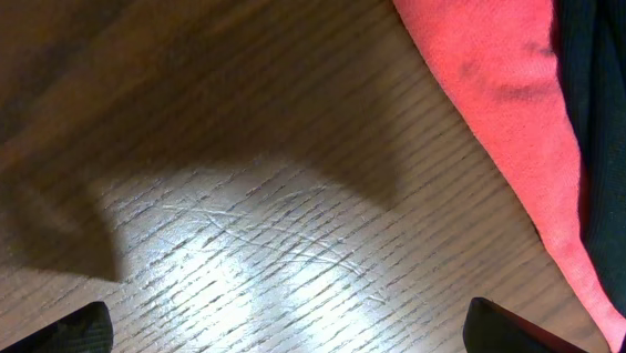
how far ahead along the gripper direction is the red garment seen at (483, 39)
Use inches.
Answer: 1.4 inches
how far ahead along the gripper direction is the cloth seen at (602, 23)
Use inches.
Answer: 1.5 inches
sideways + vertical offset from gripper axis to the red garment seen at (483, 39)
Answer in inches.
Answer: Right by 2.1 inches / up by 2.8 inches
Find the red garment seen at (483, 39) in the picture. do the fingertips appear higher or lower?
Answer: Lower
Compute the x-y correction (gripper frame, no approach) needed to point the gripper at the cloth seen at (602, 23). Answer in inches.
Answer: Right by 3.4 inches / up by 2.9 inches
